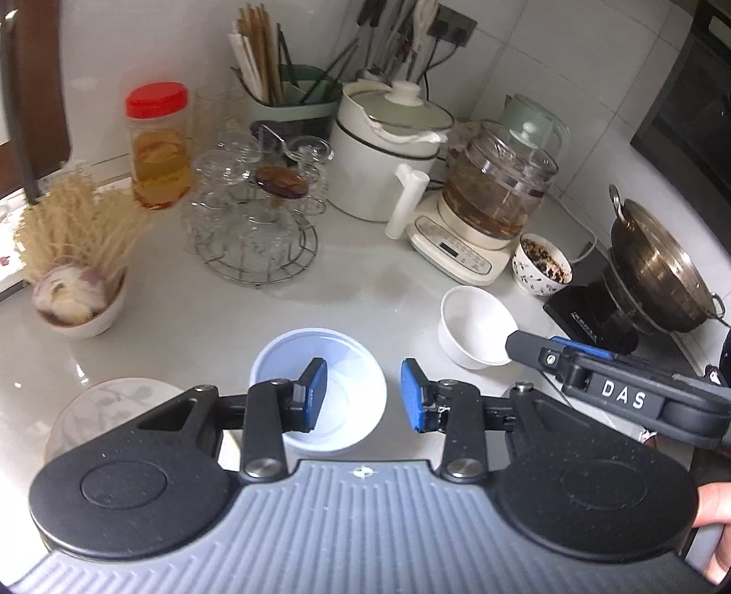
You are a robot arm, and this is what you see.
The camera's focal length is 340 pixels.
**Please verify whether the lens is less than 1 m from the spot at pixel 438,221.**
Yes

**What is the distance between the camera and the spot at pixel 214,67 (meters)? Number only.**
0.413

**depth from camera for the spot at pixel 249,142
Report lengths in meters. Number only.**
0.374

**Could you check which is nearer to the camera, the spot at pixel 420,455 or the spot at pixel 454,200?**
spot at pixel 420,455

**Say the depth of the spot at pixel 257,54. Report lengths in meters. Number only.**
0.361

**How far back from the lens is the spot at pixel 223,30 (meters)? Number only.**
0.374

